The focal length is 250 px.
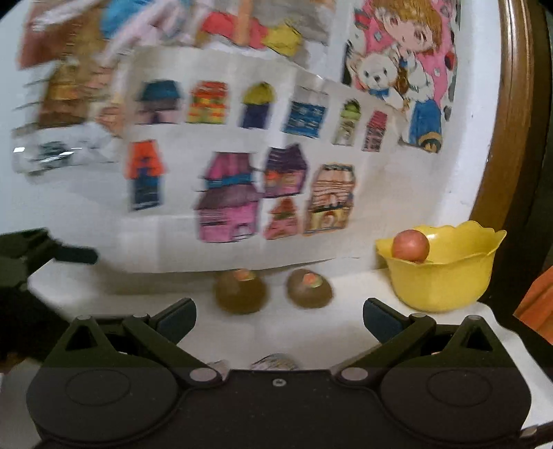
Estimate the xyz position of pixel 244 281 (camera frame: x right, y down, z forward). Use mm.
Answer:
(-41, 52, 303)

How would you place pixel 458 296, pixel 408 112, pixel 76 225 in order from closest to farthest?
pixel 76 225 < pixel 458 296 < pixel 408 112

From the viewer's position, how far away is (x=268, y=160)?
0.948ft

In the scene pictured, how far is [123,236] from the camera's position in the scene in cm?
27.0

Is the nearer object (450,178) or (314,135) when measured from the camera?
(314,135)

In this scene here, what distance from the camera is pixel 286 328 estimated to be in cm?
30.5

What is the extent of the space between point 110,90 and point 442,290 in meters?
0.460

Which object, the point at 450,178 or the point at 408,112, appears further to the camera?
the point at 450,178

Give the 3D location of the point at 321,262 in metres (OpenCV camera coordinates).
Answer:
(0.067, 0.039, 0.402)

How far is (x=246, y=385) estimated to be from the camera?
0.169 feet

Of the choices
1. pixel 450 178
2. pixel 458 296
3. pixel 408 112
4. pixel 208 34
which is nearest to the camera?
pixel 208 34

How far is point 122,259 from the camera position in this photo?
28.2 cm

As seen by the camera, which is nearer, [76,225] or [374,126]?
[76,225]

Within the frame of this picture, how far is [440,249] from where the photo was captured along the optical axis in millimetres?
407

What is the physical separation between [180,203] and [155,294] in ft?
0.428

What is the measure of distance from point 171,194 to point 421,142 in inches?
15.31

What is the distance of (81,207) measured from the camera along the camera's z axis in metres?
0.235

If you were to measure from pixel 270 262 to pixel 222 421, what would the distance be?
0.313 m

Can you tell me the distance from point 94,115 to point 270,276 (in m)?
0.313

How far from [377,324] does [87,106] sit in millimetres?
313

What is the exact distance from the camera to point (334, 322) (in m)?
0.326

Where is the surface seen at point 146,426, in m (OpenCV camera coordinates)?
(-0.025, 0.035, 0.034)

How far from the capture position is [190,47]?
7.90 inches
